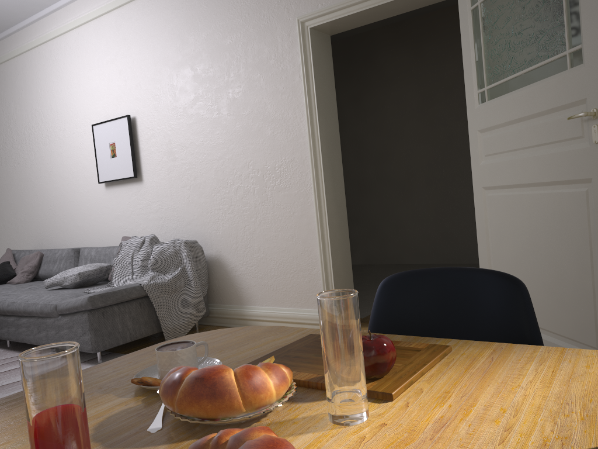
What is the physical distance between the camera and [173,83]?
444 cm

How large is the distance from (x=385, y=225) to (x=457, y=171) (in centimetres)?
125

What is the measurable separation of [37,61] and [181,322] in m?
3.62

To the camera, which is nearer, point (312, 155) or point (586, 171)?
point (586, 171)

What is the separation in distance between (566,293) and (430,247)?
15.0 feet

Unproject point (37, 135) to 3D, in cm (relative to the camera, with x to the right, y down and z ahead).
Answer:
(-313, -99, 574)

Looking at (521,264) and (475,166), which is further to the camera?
(475,166)

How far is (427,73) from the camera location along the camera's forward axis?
665cm

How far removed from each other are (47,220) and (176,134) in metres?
2.36

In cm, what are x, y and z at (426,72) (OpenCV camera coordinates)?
(137, -196, 666)

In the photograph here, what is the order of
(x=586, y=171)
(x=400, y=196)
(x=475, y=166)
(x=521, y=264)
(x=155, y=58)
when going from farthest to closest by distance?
(x=400, y=196)
(x=155, y=58)
(x=475, y=166)
(x=521, y=264)
(x=586, y=171)

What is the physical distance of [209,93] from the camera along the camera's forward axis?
4205mm

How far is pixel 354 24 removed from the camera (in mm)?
3623

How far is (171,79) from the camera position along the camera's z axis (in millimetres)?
4444

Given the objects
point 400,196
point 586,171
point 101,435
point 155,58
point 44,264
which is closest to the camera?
point 101,435

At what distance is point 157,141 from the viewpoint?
182 inches

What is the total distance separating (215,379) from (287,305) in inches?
135

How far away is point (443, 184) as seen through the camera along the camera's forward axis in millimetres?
6671

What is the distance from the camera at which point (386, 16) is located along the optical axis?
3.52 m

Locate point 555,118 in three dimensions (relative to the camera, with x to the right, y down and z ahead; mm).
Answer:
(1026, -464, 2255)

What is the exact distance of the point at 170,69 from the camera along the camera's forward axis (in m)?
4.44

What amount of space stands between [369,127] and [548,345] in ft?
16.8
